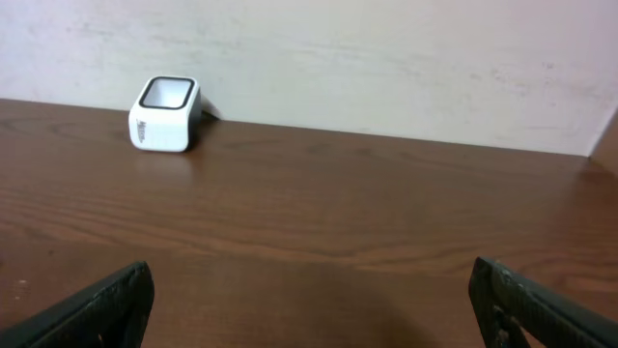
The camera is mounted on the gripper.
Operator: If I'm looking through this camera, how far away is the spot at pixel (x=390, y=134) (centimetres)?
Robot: 60.1 cm
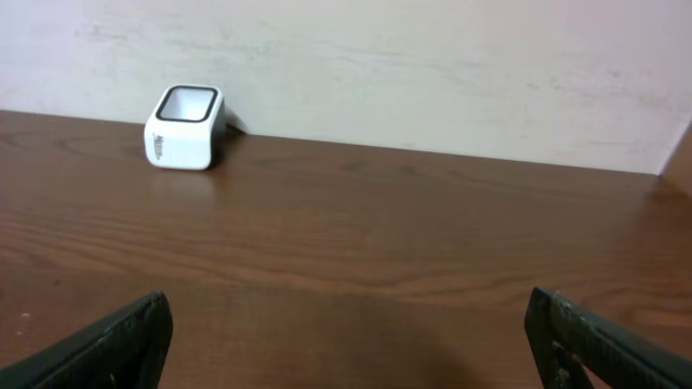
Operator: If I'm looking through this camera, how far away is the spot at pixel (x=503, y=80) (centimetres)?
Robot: 53.6 cm
